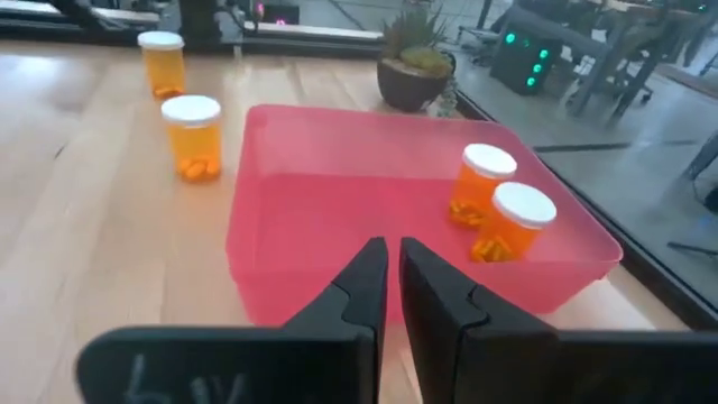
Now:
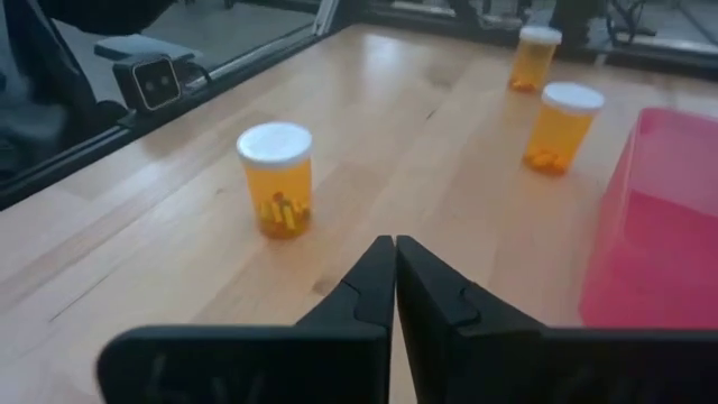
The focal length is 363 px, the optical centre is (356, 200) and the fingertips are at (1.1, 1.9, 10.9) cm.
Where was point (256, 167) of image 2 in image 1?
out of view
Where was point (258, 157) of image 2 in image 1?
out of view
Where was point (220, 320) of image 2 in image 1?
out of view
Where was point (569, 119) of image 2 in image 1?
[196, 131]
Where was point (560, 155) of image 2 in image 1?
[209, 161]
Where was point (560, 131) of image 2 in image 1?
[195, 143]
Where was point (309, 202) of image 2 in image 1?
out of view
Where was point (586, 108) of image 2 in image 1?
[206, 118]
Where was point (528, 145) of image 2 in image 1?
[177, 159]
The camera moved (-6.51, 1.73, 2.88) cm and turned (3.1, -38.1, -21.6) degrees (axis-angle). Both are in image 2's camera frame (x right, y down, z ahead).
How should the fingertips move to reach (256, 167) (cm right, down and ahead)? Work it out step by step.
In image 1: out of view, so can't triangulate
Depth ~ 20.3 cm
Right of the camera = (x - centre x) * depth / focal length = (256 - 356) * 20.3 / 363 = -5.6 cm
Down from the camera = (y - centre y) * depth / focal length = (167 - 200) * 20.3 / 363 = -1.8 cm
From the fingertips = (right, down, depth) - fingertips = (-5.6, -1.8, 20.3) - (1.1, 1.9, 10.9) = (-6.7, -3.7, 9.4) cm
Would the fingertips close on that exact spot? no
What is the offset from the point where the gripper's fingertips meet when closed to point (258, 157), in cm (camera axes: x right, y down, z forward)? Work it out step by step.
In image 1: out of view, so can't triangulate
Depth ~ 20.1 cm
Right of the camera = (x - centre x) * depth / focal length = (258 - 356) * 20.1 / 363 = -5.4 cm
Down from the camera = (y - centre y) * depth / focal length = (157 - 200) * 20.1 / 363 = -2.4 cm
From the fingertips = (right, down, depth) - fingertips = (-5.4, -2.4, 20.1) - (1.1, 1.9, 10.9) = (-6.5, -4.3, 9.2) cm
Would the fingertips close on that exact spot? no
